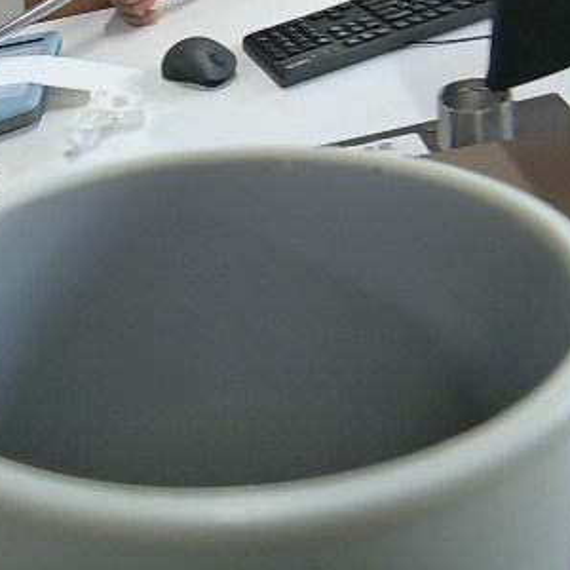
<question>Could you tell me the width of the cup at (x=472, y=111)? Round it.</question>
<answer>roughly 6 cm</answer>
